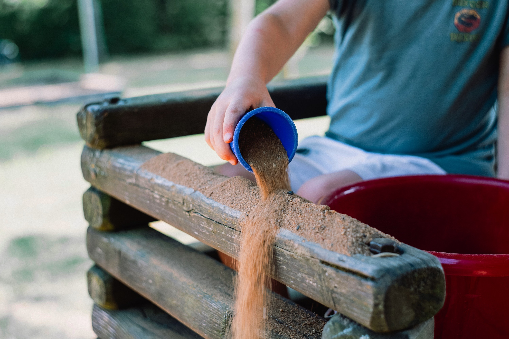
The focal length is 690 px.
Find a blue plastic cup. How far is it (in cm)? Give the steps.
Position in the image: (277, 126)
Edge pixels: (229, 143), (294, 125)
Apparent span = sqrt((294 - 229)^2 + (143 - 125)^2) = 67 px
True span: about 7.2 cm
Depth = focal length * true span / apparent span = 690 * 7.2 / 67 = 74.1 cm
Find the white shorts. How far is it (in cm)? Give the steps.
Position in the image: (352, 160)
Edge pixels: (292, 160), (445, 172)
Apparent span = sqrt((445 - 292)^2 + (172 - 160)^2) = 153 px
True span: about 21.2 cm
Depth = focal length * true span / apparent span = 690 * 21.2 / 153 = 95.6 cm
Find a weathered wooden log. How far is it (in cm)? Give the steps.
Position in the image: (292, 255)
Edge pixels: (81, 161), (435, 311)
Apparent span = sqrt((435 - 81)^2 + (311 - 161)^2) = 384 px
True span: about 33.8 cm
Depth = focal length * true span / apparent span = 690 * 33.8 / 384 = 60.7 cm
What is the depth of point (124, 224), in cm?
99.0
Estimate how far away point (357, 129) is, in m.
0.994
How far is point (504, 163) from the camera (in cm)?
94.1
